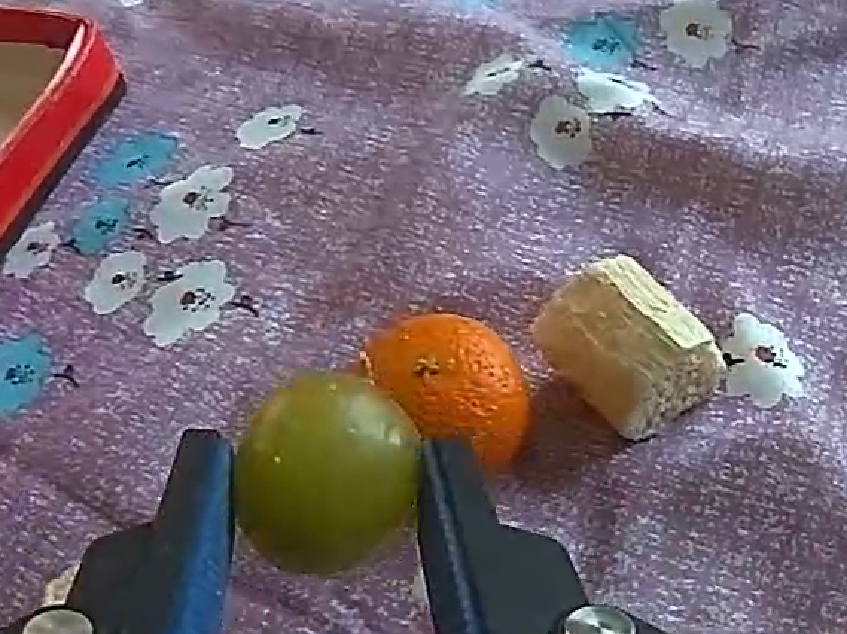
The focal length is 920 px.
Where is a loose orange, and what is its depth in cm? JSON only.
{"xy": [451, 389], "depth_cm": 16.8}
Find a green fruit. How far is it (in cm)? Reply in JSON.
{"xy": [326, 469], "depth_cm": 11.5}
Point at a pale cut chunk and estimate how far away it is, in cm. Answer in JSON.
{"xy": [628, 344], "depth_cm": 17.0}
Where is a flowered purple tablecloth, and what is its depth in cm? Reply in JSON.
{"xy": [814, 122], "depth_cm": 22.0}
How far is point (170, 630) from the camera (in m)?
0.08
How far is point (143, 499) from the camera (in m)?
0.20
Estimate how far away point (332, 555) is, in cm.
11.8
